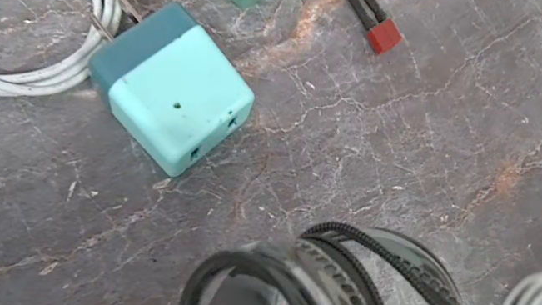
**How far should the jaws open to grab the teal cube adapter at pixel 166,76?
A: 82 mm
B: 43 mm**
B

**What is the distance between the camera and the teal cube adapter at pixel 166,76?
A: 197 mm
B: 426 mm**
A

